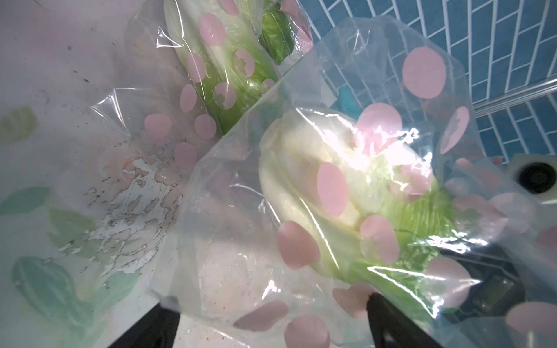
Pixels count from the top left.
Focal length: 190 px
please estimate depth for the table near [45, 90]
0.157 metres

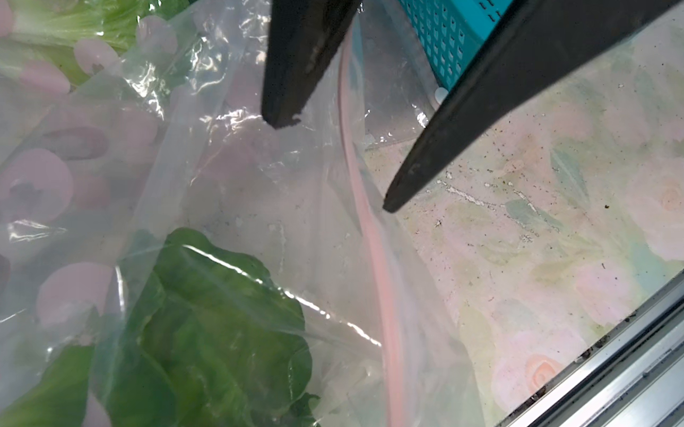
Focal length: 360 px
please estimate depth for point [127, 59]
0.262 metres

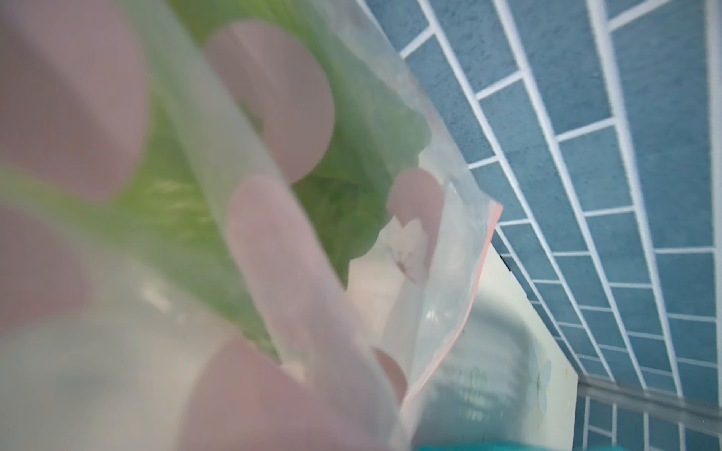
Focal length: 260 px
please estimate depth for point [571, 221]
0.261 metres

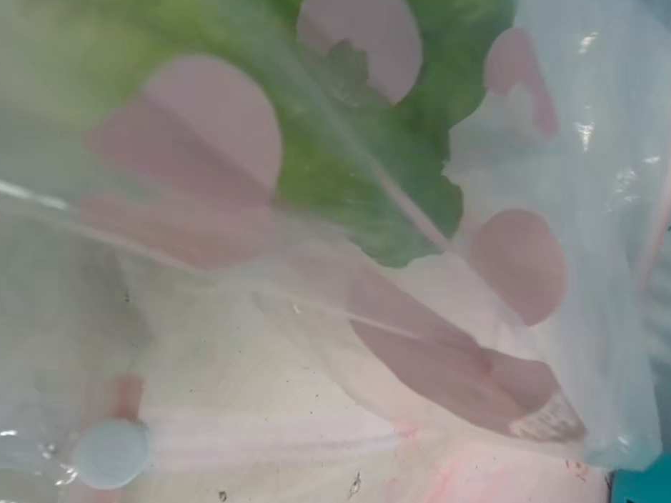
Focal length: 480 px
please estimate depth for point [118, 471]
0.157 metres

